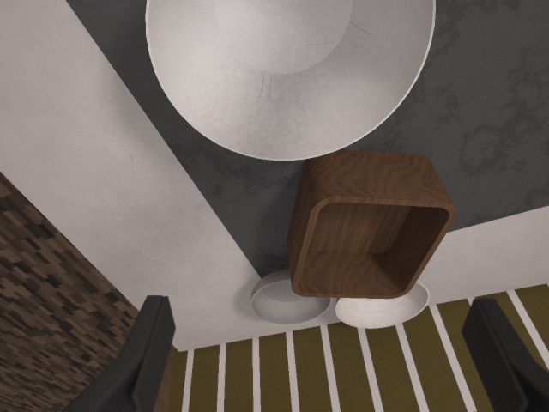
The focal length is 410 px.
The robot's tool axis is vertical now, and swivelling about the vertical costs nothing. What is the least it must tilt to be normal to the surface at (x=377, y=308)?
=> 45 deg
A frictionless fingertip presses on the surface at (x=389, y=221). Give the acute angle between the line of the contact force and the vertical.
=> 0 deg
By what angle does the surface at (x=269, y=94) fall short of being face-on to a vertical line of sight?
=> 58 deg
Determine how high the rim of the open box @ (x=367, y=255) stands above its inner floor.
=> 6.5cm
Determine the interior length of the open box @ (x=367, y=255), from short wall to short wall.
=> 15.0cm
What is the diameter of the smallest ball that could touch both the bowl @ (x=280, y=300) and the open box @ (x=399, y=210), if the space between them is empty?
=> 1.7cm
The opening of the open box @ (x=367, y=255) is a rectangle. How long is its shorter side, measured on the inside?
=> 13.0cm
